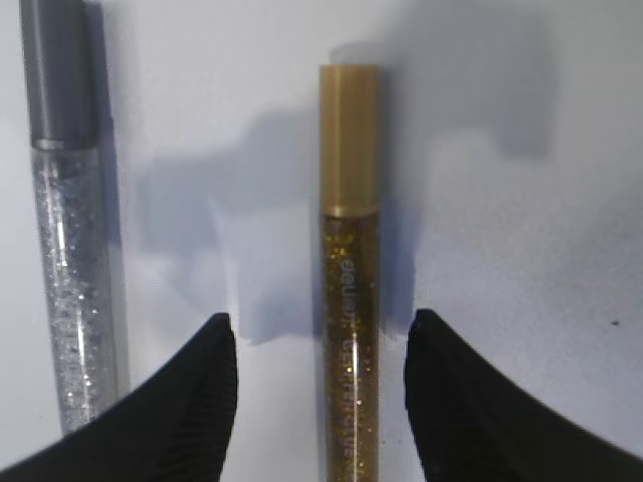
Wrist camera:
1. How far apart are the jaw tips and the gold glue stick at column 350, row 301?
1.2 centimeters
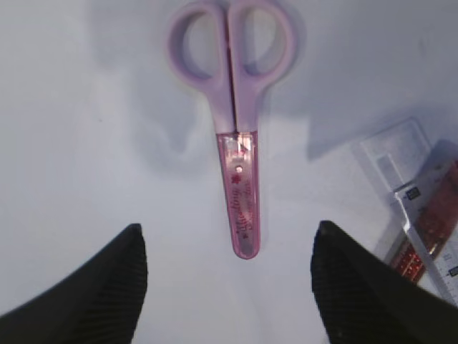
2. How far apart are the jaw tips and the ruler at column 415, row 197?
8.3 centimeters
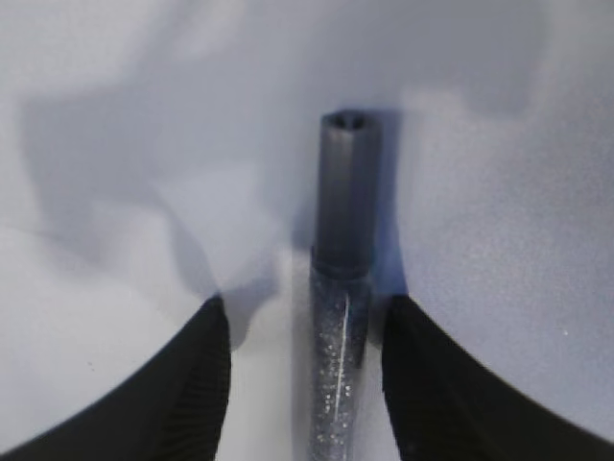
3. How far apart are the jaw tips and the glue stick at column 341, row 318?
1.7 centimeters
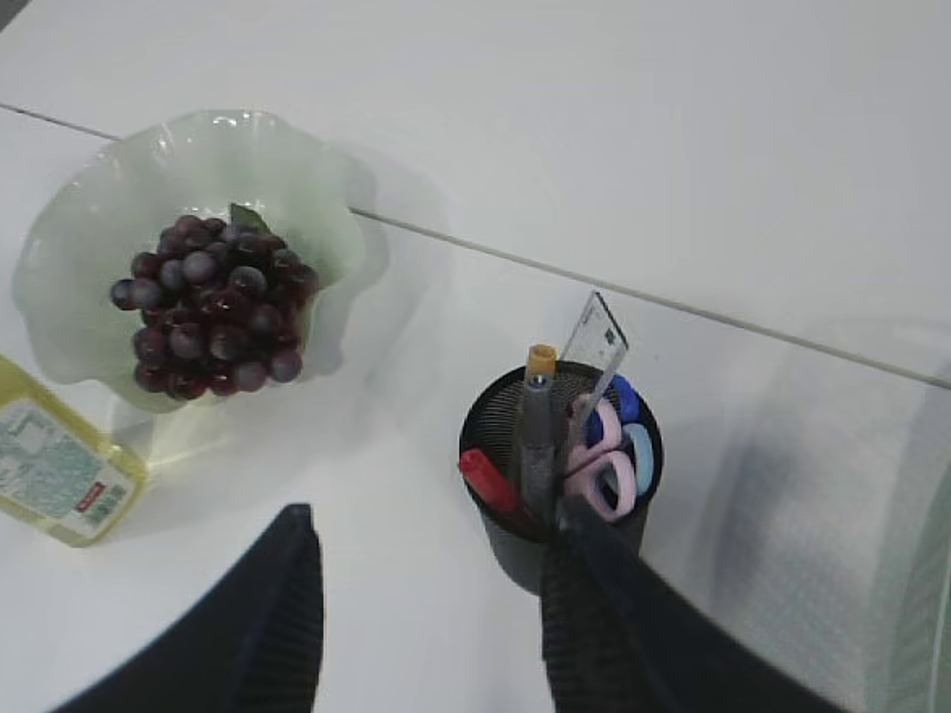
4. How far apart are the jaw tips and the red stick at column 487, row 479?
18.6 centimeters
